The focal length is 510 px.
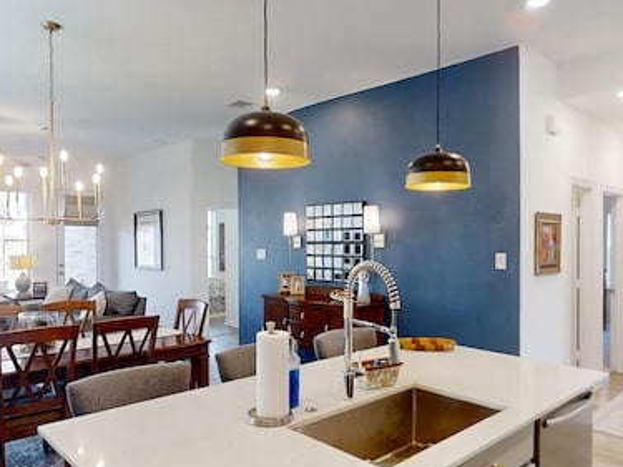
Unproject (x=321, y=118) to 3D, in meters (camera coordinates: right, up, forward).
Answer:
(0.10, 1.19, 5.33)

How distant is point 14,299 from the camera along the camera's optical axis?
23.7ft

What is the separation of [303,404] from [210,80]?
11.7 feet

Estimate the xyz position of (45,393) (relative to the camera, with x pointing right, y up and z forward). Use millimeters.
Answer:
(-1603, -962, 3036)

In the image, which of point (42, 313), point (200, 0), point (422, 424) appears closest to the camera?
point (422, 424)

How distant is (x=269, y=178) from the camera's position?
19.5 feet

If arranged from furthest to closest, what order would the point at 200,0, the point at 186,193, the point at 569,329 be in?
the point at 186,193
the point at 569,329
the point at 200,0

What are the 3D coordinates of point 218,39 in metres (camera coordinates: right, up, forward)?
(-0.67, 1.39, 3.68)

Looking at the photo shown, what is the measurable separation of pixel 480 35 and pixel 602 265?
300 centimetres

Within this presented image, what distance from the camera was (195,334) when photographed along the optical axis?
4114 mm

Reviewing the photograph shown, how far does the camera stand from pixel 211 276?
9.26 meters

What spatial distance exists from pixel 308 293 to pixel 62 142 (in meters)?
4.60

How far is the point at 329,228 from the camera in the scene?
5.17 metres

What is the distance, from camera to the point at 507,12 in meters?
3.28

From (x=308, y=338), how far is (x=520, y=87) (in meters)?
2.78

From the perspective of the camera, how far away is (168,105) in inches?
214

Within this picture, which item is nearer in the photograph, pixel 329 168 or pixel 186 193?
pixel 329 168

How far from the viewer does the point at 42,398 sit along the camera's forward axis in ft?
9.81

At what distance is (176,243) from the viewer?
7435 millimetres

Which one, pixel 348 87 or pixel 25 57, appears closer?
pixel 25 57

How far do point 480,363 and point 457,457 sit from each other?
1095 millimetres

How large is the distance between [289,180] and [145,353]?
9.09 feet

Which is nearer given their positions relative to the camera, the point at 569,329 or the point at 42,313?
the point at 42,313
